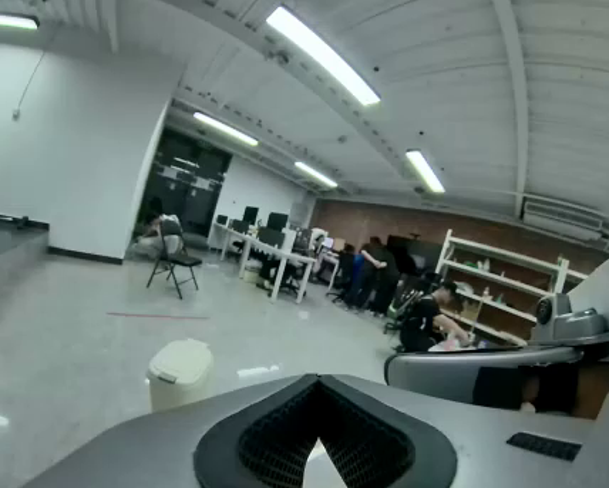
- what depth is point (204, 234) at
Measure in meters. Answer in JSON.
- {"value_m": 5.32}
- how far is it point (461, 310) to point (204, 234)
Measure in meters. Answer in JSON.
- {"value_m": 5.83}
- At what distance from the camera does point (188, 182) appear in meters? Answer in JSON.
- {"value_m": 4.89}
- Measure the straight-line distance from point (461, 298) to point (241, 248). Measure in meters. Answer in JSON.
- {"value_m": 4.76}
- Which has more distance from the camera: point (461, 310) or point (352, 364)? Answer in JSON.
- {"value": "point (461, 310)"}
